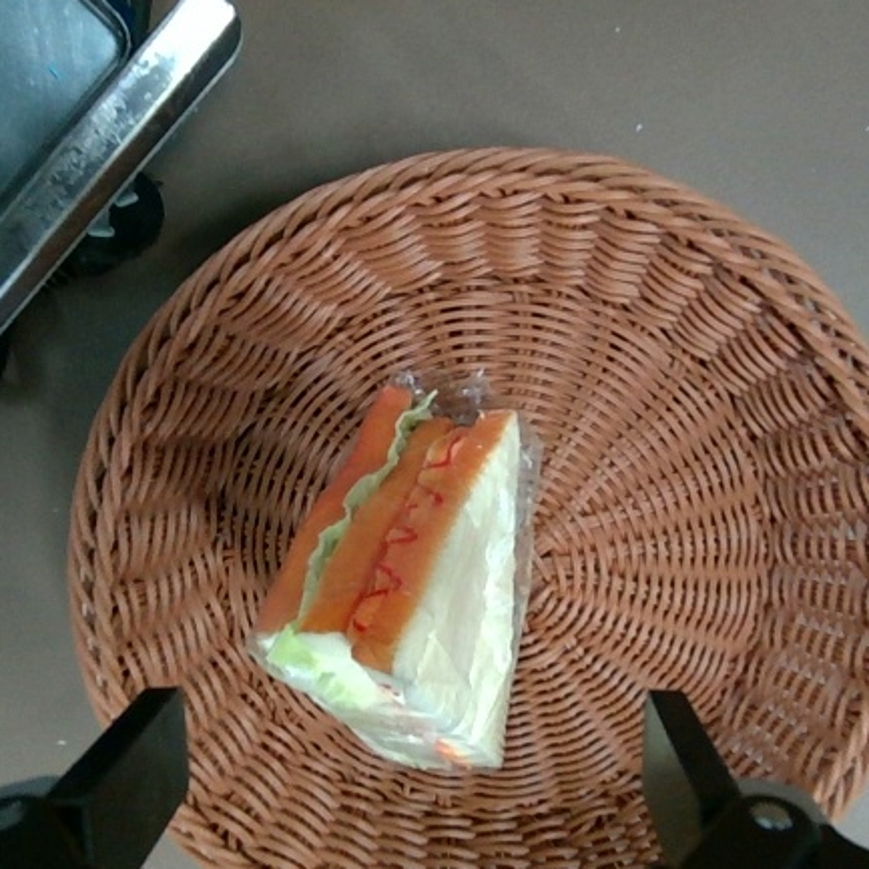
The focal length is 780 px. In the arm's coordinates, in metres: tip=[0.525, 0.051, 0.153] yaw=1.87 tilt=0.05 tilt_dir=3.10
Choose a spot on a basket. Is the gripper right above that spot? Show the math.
Basket: pixel (715, 468)
Going straight down, the gripper lands at: (427, 655)
Offset right in the image ≈ 0.107 m
Offset up in the image ≈ 0.030 m
Image right, in the arm's axes = (cos(yaw), sin(yaw)) = (cos(1.87), sin(1.87)) = (-0.295, 0.956)
Image up, in the arm's axes = (-sin(yaw), cos(yaw)) = (-0.956, -0.295)
Move = offset right * image right + offset up * image up = 0.107 * (-0.295, 0.956) + 0.030 * (-0.956, -0.295) = (-0.060, 0.093) m
Target = tip + move = (0.525, 0.051) + (-0.060, 0.093) = (0.465, 0.144) m
Distance to move = sqrt((-0.060)^2 + 0.093^2) = 0.111 m
Lined up (within 0.02 m)? 0.111 >= 0.02, so no
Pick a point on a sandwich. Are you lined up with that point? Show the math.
Sandwich: pixel (416, 576)
Going straight down, the gripper lands at: (427, 655)
Offset right in the image ≈ -0.003 m
Offset up in the image ≈ 0.017 m
Image right, in the arm's axes = (cos(yaw), sin(yaw)) = (cos(1.87), sin(1.87)) = (-0.295, 0.956)
Image up, in the arm's axes = (-sin(yaw), cos(yaw)) = (-0.956, -0.295)
Move = offset right * image right + offset up * image up = -0.003 * (-0.295, 0.956) + 0.017 * (-0.956, -0.295) = (-0.015, -0.008) m
Target = tip + move = (0.525, 0.051) + (-0.015, -0.008) = (0.510, 0.043) m
Distance to move = sqrt((-0.015)^2 + (-0.008)^2) = 0.017 m
Lined up (within 0.02 m)? 0.017 < 0.02, so yes
